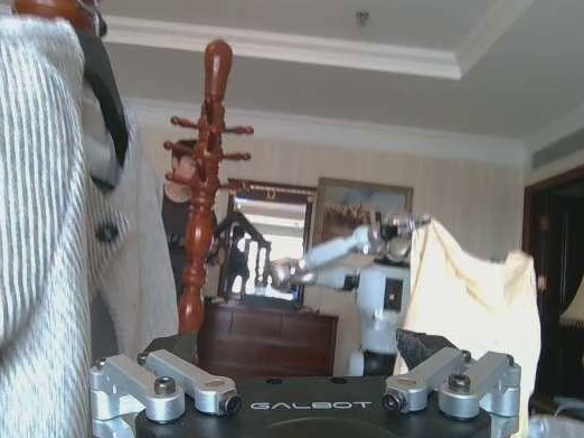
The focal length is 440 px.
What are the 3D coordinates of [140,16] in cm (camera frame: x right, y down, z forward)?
(-95.7, -127.7, 278.4)

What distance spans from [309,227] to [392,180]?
0.833 m

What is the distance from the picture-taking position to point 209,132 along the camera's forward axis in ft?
4.312

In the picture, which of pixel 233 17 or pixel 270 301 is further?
pixel 270 301

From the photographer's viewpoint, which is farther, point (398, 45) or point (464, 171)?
point (464, 171)

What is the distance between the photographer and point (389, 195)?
3.818 metres

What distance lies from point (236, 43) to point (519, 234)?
280.0cm

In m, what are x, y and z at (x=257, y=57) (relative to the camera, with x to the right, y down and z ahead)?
(-0.223, -1.050, 2.911)

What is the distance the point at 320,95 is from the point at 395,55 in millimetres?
679

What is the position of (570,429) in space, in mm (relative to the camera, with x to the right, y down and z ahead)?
(982, 744, 1554)

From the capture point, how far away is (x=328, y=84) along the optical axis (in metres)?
3.215

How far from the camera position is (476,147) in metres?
3.933

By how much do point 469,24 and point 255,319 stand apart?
2317 mm

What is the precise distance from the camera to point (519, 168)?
392.2 cm

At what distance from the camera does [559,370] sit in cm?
349.2

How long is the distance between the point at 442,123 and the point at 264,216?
1.664 metres

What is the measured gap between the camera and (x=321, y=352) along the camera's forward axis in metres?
3.172

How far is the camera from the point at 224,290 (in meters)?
3.565

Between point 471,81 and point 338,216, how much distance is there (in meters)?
1.423

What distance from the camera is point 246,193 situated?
3.720 m

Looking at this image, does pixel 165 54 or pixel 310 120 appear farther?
pixel 310 120
